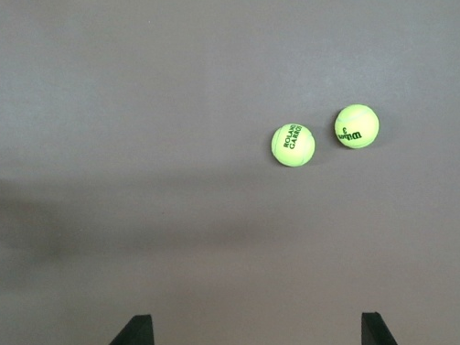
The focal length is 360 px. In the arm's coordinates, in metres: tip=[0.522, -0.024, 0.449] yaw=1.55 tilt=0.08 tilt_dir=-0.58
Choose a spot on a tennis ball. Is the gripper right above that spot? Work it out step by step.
Tennis ball: at (357, 121)
Spot straight below the gripper: (283, 176)
Gap right in the picture: about 0.113 m
Gap up in the picture: about 0.091 m
Picture right, in the arm's axes = (cos(yaw), sin(yaw)) = (cos(1.55), sin(1.55)) = (0.021, 1.000)
Picture up, in the arm's axes = (-sin(yaw), cos(yaw)) = (-1.000, 0.021)
Move = gap right * picture right + gap up * picture up = 0.113 * (0.021, 1.000) + 0.091 * (-1.000, 0.021) = (-0.089, 0.115) m
New position = tip + move = (0.522, -0.024) + (-0.089, 0.115) = (0.433, 0.091) m
Distance to move = sqrt((-0.089)^2 + 0.115^2) = 0.145 m
Lined up (within 0.02 m)? 0.145 >= 0.02, so no
